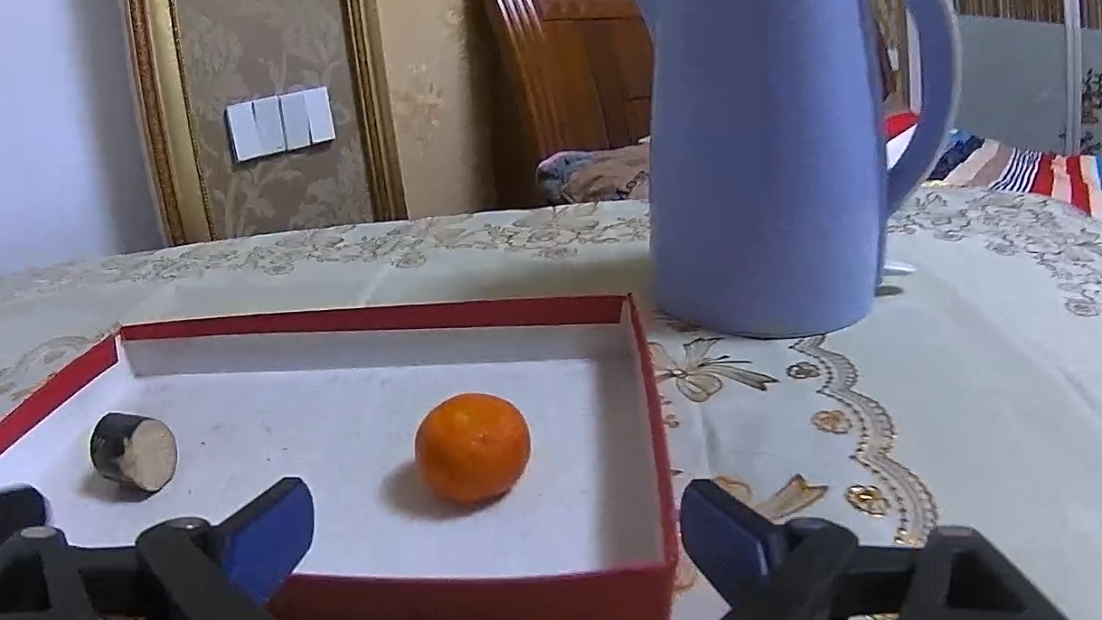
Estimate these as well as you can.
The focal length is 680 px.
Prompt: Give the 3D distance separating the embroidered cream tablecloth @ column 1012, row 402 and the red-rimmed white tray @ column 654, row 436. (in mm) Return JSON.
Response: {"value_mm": 199}

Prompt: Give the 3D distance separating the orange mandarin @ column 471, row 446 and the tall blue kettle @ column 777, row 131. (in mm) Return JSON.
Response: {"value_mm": 234}

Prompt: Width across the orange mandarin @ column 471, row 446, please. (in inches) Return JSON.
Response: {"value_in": 1.8}

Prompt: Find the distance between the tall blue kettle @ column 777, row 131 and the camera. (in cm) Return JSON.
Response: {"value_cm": 33.0}

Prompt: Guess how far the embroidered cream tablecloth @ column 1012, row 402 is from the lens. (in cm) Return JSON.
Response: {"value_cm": 25.9}

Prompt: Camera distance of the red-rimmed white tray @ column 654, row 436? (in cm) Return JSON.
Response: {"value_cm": 23.5}

